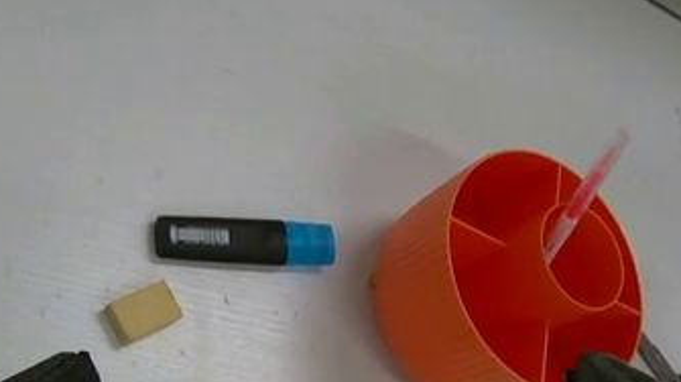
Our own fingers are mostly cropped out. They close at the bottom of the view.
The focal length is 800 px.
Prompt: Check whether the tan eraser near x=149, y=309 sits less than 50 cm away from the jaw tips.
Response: Yes.

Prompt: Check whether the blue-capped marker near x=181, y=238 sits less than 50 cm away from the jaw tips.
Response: Yes.

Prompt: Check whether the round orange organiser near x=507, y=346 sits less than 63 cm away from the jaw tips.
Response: Yes.

